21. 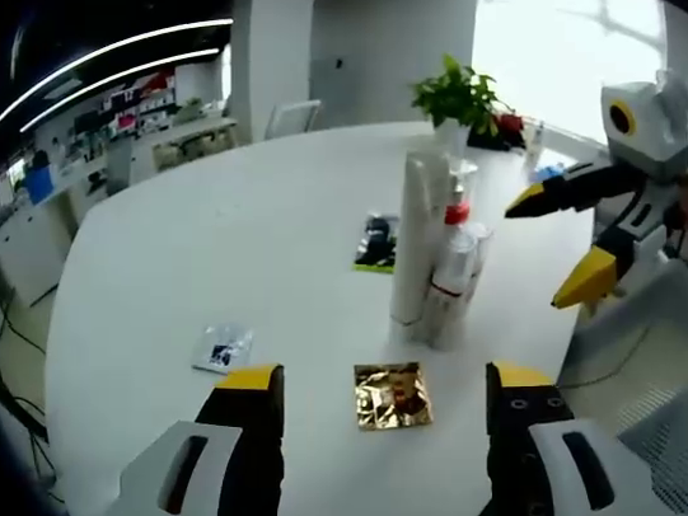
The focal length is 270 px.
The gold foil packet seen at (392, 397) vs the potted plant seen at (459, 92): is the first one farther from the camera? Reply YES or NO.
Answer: NO
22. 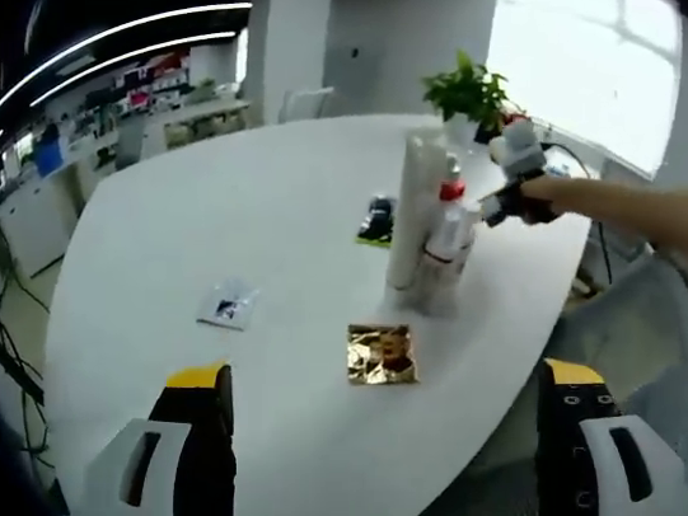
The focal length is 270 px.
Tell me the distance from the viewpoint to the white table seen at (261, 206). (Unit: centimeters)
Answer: Approx. 46 centimeters
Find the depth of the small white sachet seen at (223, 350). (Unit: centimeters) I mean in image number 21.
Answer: Approx. 25 centimeters
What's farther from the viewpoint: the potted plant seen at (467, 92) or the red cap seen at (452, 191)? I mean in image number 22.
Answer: The potted plant
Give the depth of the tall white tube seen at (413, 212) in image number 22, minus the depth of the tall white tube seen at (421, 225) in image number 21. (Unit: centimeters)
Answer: 3 centimeters
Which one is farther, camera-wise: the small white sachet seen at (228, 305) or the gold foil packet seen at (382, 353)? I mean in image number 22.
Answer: The small white sachet
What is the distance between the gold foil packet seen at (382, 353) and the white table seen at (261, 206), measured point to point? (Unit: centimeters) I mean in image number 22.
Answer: Approx. 34 centimeters
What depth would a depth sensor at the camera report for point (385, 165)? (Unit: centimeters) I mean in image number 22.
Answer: Approx. 64 centimeters
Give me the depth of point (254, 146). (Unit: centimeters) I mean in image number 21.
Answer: Approx. 98 centimeters
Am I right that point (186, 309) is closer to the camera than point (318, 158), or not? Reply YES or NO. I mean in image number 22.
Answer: YES
